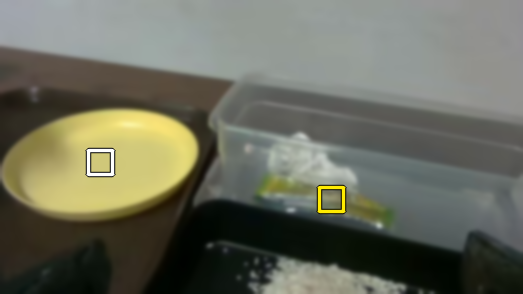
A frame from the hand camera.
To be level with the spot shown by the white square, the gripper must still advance 26 centimetres.
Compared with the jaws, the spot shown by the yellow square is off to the right.
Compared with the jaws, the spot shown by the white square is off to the left.
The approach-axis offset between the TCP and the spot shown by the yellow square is 21 centimetres.
